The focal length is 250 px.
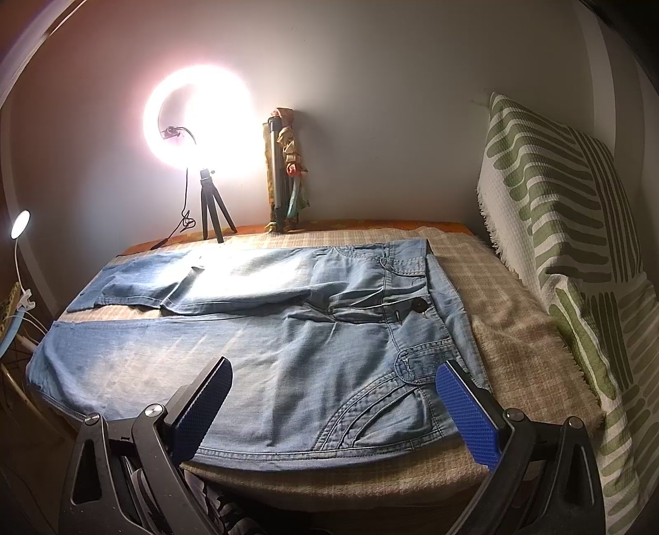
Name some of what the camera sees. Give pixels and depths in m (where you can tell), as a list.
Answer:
- hip pocket [383,412]: 0.237 m
- green striped pillow [569,247]

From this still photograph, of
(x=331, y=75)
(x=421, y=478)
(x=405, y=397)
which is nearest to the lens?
(x=421, y=478)

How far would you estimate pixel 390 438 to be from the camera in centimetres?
20.8

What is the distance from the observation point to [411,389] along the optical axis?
0.823 feet

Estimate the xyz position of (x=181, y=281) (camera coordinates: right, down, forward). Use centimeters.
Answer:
(-29.6, -0.1, 43.6)

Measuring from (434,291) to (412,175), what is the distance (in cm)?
38.6

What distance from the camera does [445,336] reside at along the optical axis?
0.313 meters

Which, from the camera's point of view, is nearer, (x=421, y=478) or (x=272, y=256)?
(x=421, y=478)

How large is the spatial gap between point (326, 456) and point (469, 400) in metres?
0.188

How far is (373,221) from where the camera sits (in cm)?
68.2

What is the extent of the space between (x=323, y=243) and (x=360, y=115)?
1.132 feet

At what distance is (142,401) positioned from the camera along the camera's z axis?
0.241m

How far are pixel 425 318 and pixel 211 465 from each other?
0.331 meters

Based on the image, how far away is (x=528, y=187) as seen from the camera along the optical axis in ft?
1.353

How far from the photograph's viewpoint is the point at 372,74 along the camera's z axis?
472mm

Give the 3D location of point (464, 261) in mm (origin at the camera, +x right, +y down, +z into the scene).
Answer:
(284, -44, 497)

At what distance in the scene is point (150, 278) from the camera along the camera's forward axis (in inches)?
19.23

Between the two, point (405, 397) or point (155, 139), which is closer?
point (405, 397)
